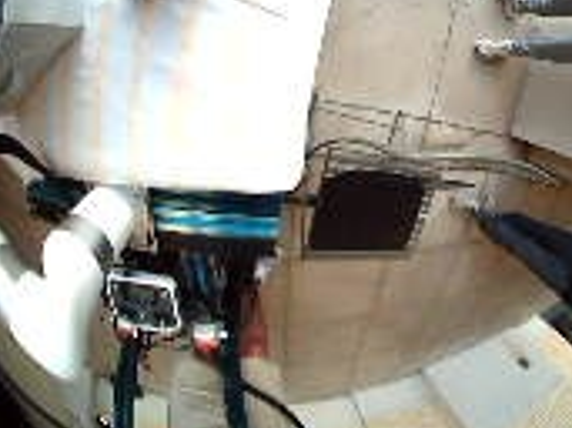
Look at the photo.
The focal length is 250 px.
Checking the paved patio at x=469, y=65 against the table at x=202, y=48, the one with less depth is the table.
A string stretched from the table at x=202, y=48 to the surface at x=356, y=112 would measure 88.5 cm.
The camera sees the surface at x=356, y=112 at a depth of 101.3 cm.
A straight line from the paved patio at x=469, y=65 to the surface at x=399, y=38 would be 44.8 cm long.
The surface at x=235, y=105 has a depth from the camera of 30.5 cm.
